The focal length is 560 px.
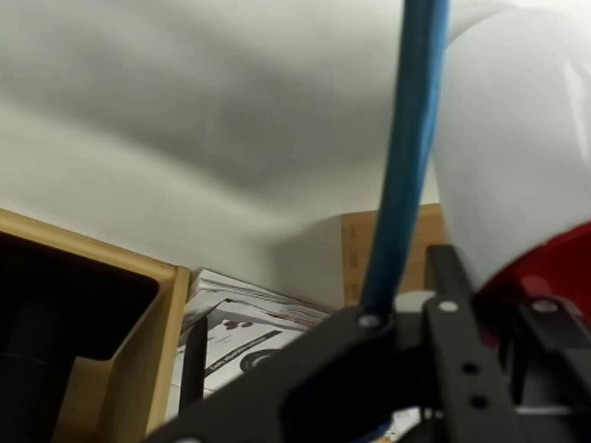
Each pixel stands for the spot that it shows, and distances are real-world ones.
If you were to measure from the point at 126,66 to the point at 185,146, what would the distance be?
0.149ft

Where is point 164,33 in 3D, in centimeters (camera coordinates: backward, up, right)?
(-22.5, 7.3, -5.0)

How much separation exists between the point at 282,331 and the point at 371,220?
12.1 cm

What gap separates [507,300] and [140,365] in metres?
0.250

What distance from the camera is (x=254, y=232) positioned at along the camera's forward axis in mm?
314

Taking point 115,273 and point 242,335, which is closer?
point 115,273

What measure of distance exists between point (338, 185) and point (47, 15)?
143mm

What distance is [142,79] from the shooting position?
241mm

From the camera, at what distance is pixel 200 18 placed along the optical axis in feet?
0.721

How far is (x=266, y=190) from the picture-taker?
0.948 feet

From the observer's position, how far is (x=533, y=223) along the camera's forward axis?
0.433ft

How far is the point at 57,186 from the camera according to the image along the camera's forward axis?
0.288 m

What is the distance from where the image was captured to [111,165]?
0.910ft

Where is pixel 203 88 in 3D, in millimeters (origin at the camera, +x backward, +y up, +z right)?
(-243, 56, -38)

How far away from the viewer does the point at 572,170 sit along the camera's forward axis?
0.131 meters

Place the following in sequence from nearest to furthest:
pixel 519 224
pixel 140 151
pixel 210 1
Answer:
pixel 519 224 → pixel 210 1 → pixel 140 151

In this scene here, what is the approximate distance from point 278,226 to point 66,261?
11.3 centimetres

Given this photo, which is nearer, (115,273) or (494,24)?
(494,24)

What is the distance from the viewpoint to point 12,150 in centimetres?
27.0

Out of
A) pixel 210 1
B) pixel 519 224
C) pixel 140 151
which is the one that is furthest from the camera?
pixel 140 151

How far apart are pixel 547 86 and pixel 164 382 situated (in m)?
0.231

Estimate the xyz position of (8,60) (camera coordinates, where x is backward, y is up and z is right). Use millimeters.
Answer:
(-236, 64, -112)

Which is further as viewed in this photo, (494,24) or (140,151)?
(140,151)
